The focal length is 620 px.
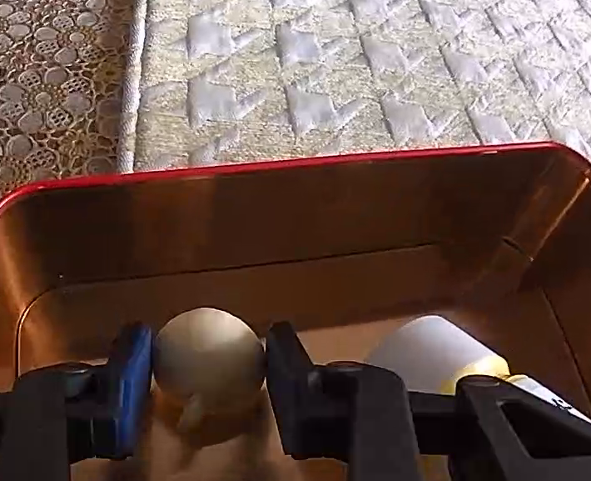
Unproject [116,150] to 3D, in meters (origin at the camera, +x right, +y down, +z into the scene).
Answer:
(-0.073, -0.037, 0.246)

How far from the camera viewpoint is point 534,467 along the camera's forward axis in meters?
0.07

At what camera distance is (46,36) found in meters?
0.28

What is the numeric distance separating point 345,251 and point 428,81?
0.413 ft

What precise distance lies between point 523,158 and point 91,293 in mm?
143

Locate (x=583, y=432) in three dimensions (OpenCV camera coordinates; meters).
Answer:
(0.041, 0.027, 0.079)

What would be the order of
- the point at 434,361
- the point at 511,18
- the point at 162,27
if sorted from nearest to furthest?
the point at 434,361
the point at 162,27
the point at 511,18

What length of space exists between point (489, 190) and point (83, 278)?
0.13 meters

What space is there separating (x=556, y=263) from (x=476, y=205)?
37 millimetres

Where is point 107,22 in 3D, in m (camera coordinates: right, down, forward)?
(-0.095, -0.111, 0.295)

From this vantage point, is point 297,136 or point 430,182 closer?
point 430,182

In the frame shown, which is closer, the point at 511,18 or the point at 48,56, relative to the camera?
the point at 48,56

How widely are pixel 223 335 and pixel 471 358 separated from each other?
0.06 m

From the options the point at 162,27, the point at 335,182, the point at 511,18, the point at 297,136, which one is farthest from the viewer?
the point at 511,18

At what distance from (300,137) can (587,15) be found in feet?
0.81

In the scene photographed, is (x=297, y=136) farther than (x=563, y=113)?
No

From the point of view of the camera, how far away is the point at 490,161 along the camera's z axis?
184 millimetres

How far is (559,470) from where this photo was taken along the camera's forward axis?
6.9 centimetres

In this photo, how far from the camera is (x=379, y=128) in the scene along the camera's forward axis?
271mm

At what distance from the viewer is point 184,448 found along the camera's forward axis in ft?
0.58

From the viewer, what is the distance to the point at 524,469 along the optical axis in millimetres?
70

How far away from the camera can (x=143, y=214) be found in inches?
6.59

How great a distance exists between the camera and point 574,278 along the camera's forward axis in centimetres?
19.8
